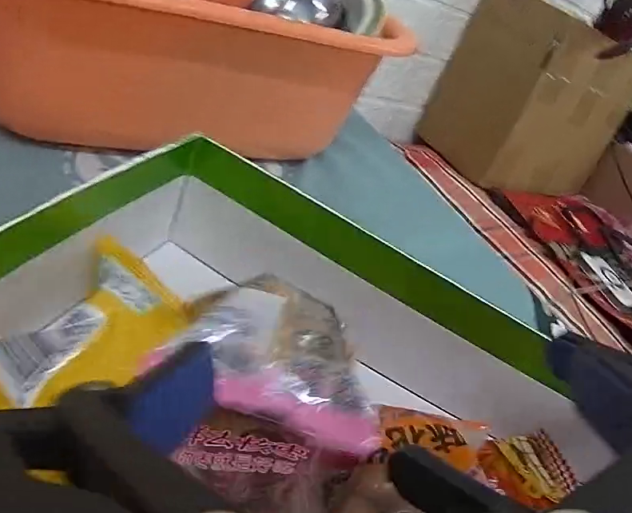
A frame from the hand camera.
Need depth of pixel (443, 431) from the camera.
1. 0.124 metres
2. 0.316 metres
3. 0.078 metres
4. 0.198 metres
4
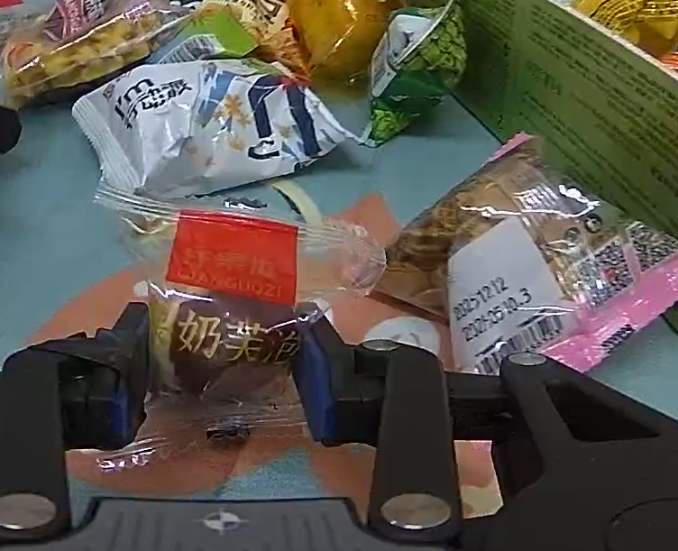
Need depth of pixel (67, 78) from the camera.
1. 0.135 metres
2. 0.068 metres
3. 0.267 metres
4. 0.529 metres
3
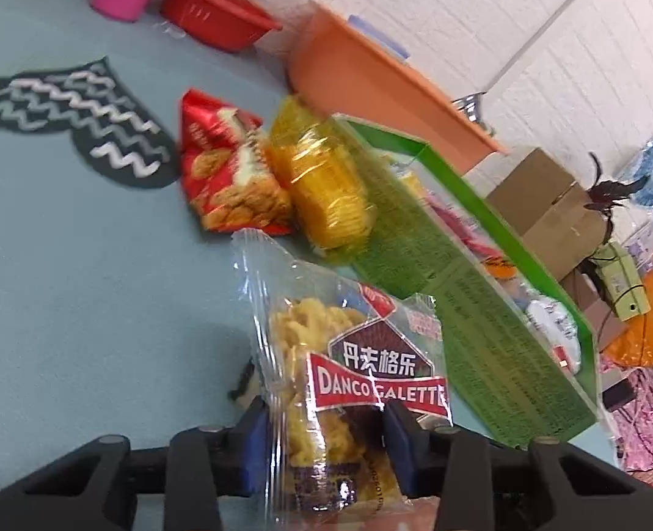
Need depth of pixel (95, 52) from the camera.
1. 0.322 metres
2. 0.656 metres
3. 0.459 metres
1
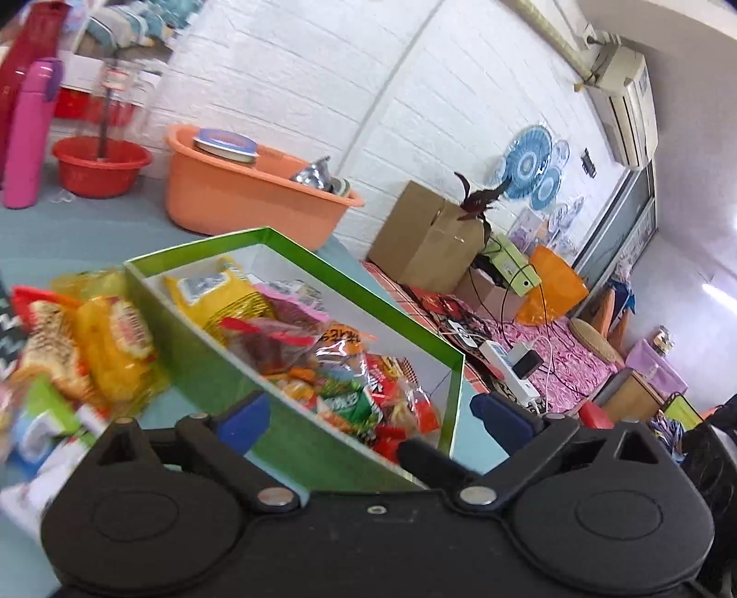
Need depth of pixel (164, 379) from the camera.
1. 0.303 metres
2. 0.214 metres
2
